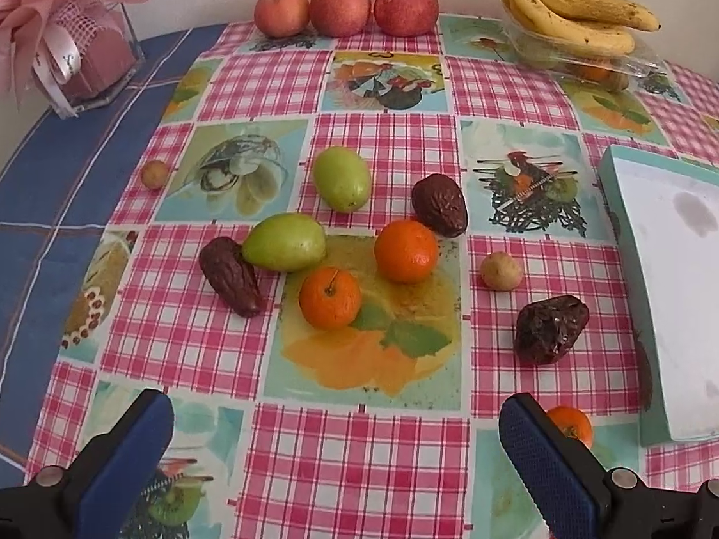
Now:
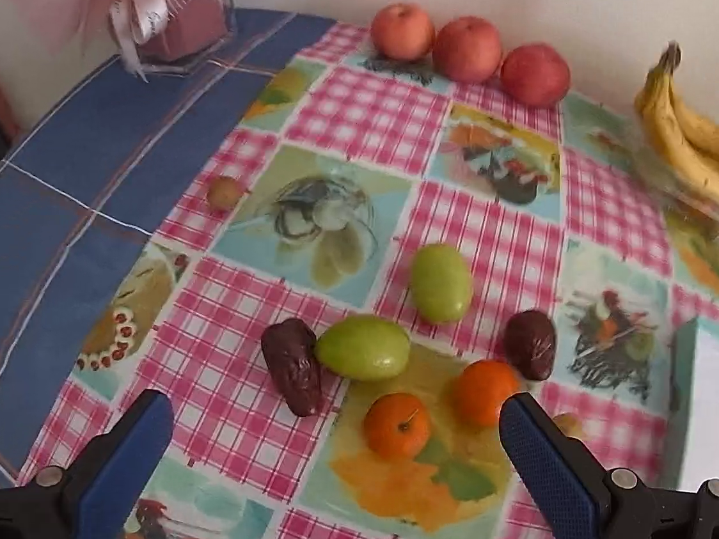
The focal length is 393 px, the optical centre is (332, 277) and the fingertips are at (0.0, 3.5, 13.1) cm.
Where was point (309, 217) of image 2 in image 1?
[227, 170]
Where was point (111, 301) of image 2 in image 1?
[81, 286]
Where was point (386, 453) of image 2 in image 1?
[326, 324]
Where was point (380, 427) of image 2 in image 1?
[309, 297]
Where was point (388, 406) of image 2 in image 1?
[313, 279]
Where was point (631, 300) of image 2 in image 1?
[540, 155]
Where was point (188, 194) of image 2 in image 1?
[128, 187]
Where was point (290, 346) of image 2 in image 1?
[220, 255]
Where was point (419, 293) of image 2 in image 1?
[325, 191]
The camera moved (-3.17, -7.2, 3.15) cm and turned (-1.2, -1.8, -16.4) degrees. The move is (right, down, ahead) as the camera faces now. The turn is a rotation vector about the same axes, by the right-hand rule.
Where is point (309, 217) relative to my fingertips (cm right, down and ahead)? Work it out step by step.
Match in image 1: (227, 170)
Lens distortion: too large to triangulate
Depth ≈ 27.9 cm
Right of the camera = (x − centre x) × depth ÷ focal length = (309 − 332) × 27.9 ÷ 393 = -1.6 cm
Down from the camera = (y − centre y) × depth ÷ focal length = (217 − 277) × 27.9 ÷ 393 = -4.3 cm
From the fingertips = (right, down, depth) − fingertips = (-1.6, -4.3, 27.9) − (0.0, 3.5, 13.1) = (-1.6, -7.8, 14.8) cm
Would the fingertips close on that exact spot? no
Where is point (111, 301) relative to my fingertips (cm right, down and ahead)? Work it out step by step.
Match in image 1: (81, 286)
Lens distortion: too large to triangulate
Depth ≈ 24.5 cm
Right of the camera ≈ -15.6 cm
Down from the camera ≈ 1.7 cm
From the fingertips = (right, down, depth) − fingertips = (-15.6, 1.7, 24.5) − (0.0, 3.5, 13.1) = (-15.6, -1.8, 11.4) cm
Would the fingertips close on that exact spot? no
